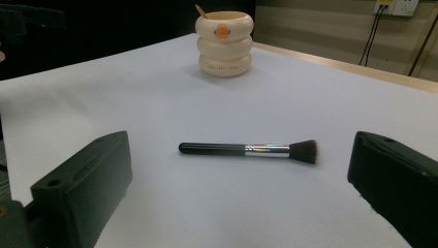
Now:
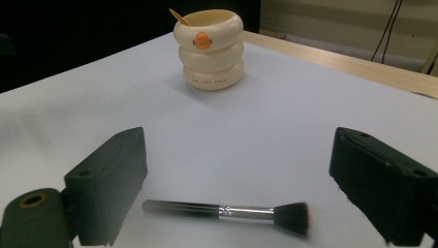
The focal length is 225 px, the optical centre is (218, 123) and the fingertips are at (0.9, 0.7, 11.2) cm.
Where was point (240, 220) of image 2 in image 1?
[262, 155]
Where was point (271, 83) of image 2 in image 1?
[275, 74]
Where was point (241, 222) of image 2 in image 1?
[262, 157]
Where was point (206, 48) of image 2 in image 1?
[224, 37]
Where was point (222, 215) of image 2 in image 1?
[248, 151]
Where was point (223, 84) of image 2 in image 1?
[235, 71]
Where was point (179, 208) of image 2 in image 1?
[210, 147]
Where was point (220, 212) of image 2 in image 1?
[246, 149]
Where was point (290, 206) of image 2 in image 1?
[302, 142]
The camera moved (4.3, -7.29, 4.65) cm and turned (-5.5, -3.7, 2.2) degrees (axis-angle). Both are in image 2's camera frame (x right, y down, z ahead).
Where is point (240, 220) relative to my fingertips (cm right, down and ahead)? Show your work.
Same point in image 1: (262, 155)
Lens distortion: small
With the camera's turn undone = (262, 155) rotated by (5.5, 3.7, -2.2) degrees = (278, 132)
Disparity in y = 132 - 220 = -88 px
Pixels from centre = 132 - 123 = 9 px
Depth = (focal length · move down - pixels from centre · move ahead) / disparity = (225 · (-7.29) - 9 · 4.65) / (-88) = (-1640.25 - 41.85) / (-88) = -1682.1 / (-88) = 19.1 cm
Right of the camera = (x - centre x) · depth / focal length = (240 - 218) · 19.1 / 225 = 1.9 cm
Down from the camera = (y - centre y) · depth / focal length = (220 - 123) · 19.1 / 225 = 8.2 cm
Offset = (right, down, depth) - fingertips = (1.9, 8.2, 19.1) - (0.9, 0.7, 11.2) = (1.0, 7.5, 7.9) cm
Between the fingers? no
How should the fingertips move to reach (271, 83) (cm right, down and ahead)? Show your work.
Same point in image 1: (275, 74)
Lens distortion: small
With the camera's turn undone = (275, 74) rotated by (5.5, 3.7, -2.2) degrees = (290, 47)
Disparity in y = 47 - 83 = -36 px
Pixels from centre = 47 - 123 = -76 px
Depth = (focal length · move down - pixels from centre · move ahead) / disparity = (225 · (-7.29) - (-76) · 4.65) / (-36) = (-1640.25 - (-353.4)) / (-36) = -1286.85 / (-36) = 35.7 cm
Right of the camera = (x - centre x) · depth / focal length = (271 - 218) · 35.7 / 225 = 8.4 cm
Down from the camera = (y - centre y) · depth / focal length = (83 - 123) · 35.7 / 225 = -6.3 cm
Offset = (right, down, depth) - fingertips = (8.4, -6.3, 35.7) - (0.9, 0.7, 11.2) = (7.5, -7.0, 24.5) cm
Between the fingers? no
